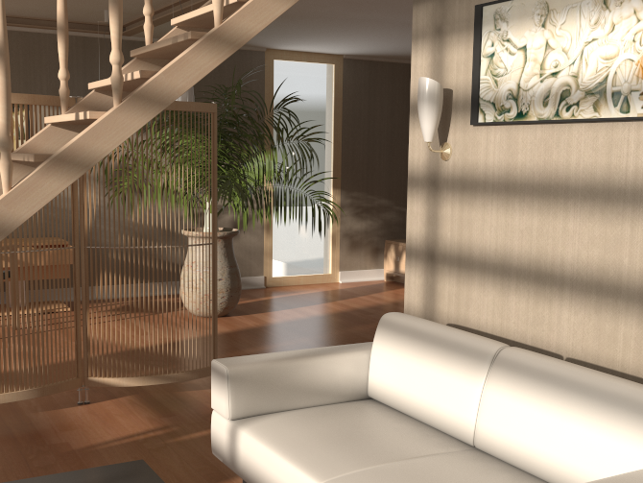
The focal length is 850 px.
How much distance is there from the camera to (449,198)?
3762 millimetres

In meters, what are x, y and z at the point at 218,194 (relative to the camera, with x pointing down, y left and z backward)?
(-0.34, 0.74, -6.18)

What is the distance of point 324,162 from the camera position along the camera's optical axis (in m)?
9.01

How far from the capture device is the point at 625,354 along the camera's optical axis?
291 centimetres

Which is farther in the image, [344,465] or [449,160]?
[449,160]

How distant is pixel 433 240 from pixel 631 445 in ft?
5.61

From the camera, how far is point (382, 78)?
9226mm

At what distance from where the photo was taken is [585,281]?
10.1 feet

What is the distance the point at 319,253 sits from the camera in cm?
908

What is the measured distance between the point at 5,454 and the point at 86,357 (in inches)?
33.6

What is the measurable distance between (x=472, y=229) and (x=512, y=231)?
25cm

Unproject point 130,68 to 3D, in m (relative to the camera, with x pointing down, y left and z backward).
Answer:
(-0.86, 0.95, -4.30)

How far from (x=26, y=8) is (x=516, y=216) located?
5014 millimetres

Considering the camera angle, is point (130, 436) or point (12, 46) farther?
point (12, 46)

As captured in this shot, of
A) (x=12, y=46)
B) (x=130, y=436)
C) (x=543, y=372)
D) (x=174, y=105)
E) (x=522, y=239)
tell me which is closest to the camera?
(x=543, y=372)

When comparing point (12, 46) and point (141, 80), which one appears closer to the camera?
point (141, 80)

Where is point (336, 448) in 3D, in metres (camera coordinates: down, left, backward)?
(0.69, -0.05, -2.83)

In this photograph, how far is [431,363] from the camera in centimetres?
312

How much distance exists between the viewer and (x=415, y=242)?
4003mm

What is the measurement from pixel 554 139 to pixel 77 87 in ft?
18.2

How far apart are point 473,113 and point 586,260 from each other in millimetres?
851

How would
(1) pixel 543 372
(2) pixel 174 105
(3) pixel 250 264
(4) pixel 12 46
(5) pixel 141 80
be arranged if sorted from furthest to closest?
(3) pixel 250 264, (4) pixel 12 46, (2) pixel 174 105, (5) pixel 141 80, (1) pixel 543 372

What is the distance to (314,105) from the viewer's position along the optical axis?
888cm
